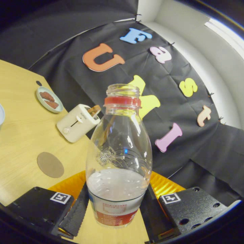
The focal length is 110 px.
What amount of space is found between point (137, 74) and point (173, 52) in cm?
62.2

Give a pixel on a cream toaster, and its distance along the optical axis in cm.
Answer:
(77,123), 43.2 cm

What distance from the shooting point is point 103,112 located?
0.785 meters

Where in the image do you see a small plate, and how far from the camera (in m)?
(49, 99), 0.550 m

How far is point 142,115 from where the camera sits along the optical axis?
86.0cm

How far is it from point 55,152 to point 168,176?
1.059 m

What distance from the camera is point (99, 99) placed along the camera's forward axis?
0.787 metres

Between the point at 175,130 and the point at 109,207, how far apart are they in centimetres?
97.1

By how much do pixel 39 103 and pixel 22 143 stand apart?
0.337 m

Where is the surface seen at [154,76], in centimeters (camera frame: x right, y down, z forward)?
(28.1, -45.3, 86.7)

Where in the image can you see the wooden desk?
[11,101]

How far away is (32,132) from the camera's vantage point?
29.9 cm

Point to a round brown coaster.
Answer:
(50, 164)

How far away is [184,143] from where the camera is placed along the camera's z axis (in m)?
0.940

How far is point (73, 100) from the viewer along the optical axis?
29.54 inches

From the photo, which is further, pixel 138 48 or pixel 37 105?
pixel 138 48

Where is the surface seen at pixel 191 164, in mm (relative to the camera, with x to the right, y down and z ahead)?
(700, 474, 873)

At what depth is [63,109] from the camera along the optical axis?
698 millimetres

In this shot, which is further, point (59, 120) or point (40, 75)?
point (40, 75)

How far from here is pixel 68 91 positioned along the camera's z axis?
738 millimetres
